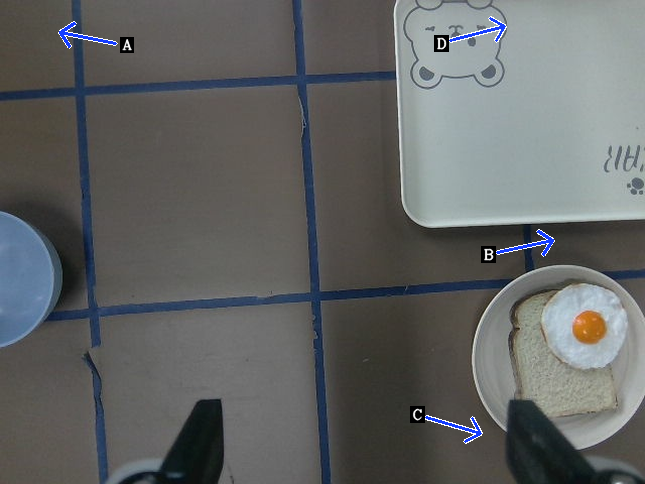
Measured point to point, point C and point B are 23.0 cm apart.
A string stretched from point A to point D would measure 48.8 cm.
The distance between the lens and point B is 52.5 cm.
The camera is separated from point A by 50.6 cm.
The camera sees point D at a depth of 52.2 cm.
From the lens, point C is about 52.1 cm away.
